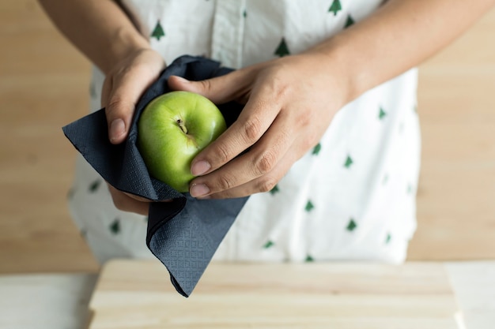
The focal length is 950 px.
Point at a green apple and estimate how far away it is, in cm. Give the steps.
Location: (176, 135)
Opposite edges: (156, 178), (196, 94)
Size in pixels = √((196 − 156)² + (178 − 94)²) = 93 px
Physical size ≈ 7.4 cm
Distance from the camera = focal length × physical size / size in pixels = 950 × 7.4 / 93 = 75.6 cm
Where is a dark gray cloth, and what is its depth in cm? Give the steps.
Location: (129, 173)
Opposite edges: (138, 102), (198, 280)
Size in pixels = √((198 − 138)² + (280 − 102)²) = 188 px
Physical size ≈ 15.0 cm
Distance from the camera = focal length × physical size / size in pixels = 950 × 15.0 / 188 = 75.8 cm
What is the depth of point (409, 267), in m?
0.882
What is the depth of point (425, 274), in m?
0.875
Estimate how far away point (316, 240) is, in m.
0.950
